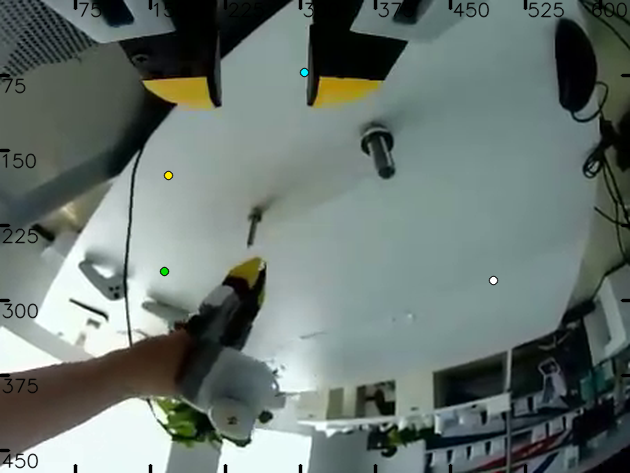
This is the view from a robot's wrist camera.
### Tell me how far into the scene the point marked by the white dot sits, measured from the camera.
51.3 cm.

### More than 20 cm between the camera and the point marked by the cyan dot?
yes

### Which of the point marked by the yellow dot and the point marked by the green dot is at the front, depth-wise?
The point marked by the yellow dot is closest.

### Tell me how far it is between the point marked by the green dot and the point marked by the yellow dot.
About 25.8 cm apart.

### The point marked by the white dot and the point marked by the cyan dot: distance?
51.5 cm

